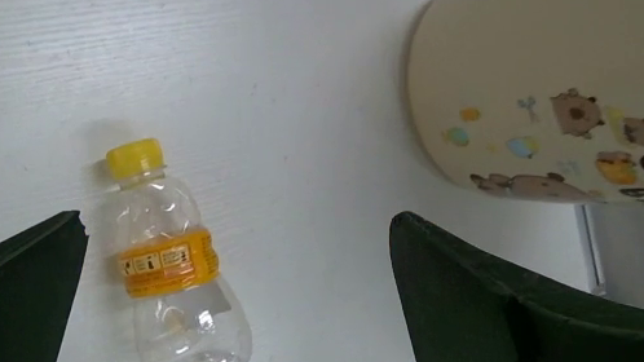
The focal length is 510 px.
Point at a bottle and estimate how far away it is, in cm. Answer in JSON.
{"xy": [193, 334], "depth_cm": 32.3}
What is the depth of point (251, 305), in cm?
36.1
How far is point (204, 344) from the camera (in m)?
0.325
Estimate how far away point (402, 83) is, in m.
0.446
